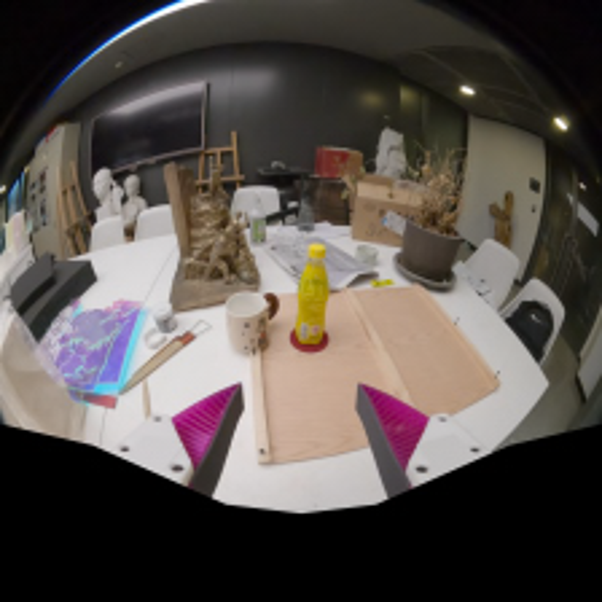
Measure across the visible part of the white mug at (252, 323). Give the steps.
Physical size: about 12.1 cm
Endpoints: (252, 294), (252, 350)
Size in pixels = 350 - 294 = 56 px
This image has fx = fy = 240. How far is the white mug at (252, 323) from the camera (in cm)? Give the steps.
Depth = focal length * physical size / size in pixels = 240 * 12.1 / 56 = 51.9 cm
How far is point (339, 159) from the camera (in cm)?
194.7
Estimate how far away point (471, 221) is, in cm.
315.4
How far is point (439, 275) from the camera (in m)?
0.744
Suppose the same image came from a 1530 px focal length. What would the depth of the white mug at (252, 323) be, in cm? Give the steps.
Depth = focal length * physical size / size in pixels = 1530 * 12.1 / 56 = 330.6 cm
